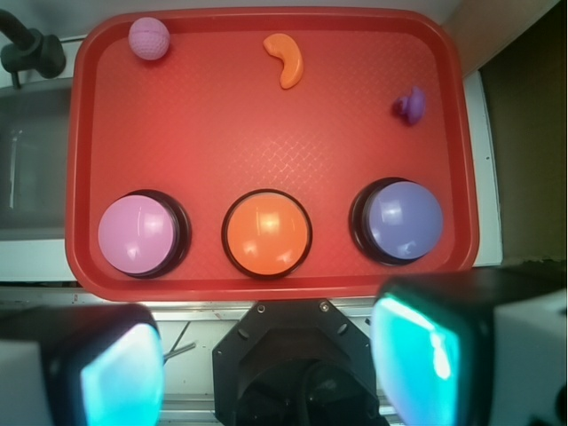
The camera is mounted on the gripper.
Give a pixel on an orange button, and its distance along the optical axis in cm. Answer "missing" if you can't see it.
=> (267,232), 25.9 cm
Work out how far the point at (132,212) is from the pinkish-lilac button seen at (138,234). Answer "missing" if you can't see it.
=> 2.1 cm
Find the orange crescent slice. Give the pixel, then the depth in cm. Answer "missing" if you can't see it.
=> (286,59), 30.5 cm
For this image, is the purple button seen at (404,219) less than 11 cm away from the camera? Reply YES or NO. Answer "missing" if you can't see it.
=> NO
